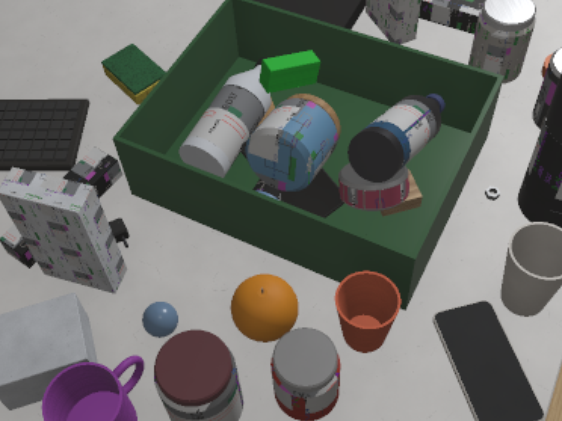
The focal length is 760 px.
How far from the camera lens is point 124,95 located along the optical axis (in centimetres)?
114.6

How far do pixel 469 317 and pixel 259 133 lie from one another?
32.7cm

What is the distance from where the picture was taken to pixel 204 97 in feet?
3.68

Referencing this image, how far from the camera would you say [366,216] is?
99.8 cm

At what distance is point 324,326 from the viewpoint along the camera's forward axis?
3.000 feet

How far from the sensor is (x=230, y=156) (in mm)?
978

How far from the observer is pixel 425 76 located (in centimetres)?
102.5

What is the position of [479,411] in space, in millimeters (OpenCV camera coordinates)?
(215, 218, 841)

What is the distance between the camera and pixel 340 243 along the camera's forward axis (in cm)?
87.3

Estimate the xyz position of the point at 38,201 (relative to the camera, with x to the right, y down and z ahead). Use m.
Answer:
(-0.263, -0.010, 0.812)

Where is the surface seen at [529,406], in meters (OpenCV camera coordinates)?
(0.269, 0.213, 0.842)

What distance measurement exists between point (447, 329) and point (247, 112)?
373 mm

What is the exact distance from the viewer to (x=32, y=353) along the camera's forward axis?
0.84 metres

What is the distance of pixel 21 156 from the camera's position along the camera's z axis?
106.5 centimetres
